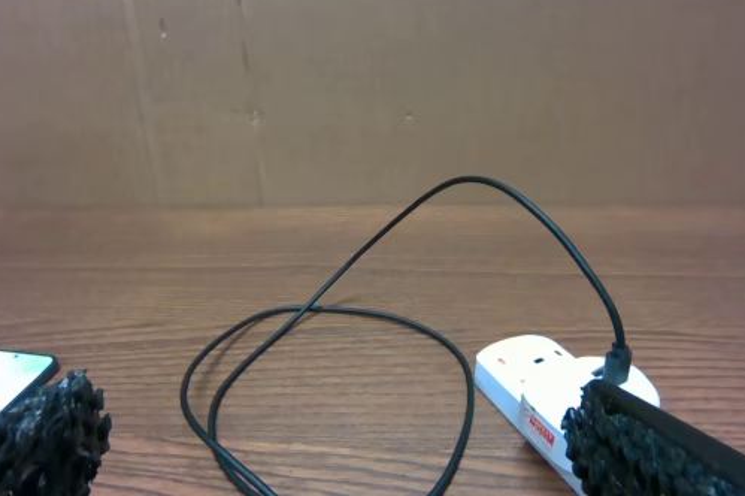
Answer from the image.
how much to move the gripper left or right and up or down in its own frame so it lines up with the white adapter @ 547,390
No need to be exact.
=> 11 cm to the right, 12 cm down.
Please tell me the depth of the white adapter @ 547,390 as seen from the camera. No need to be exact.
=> 27 cm.
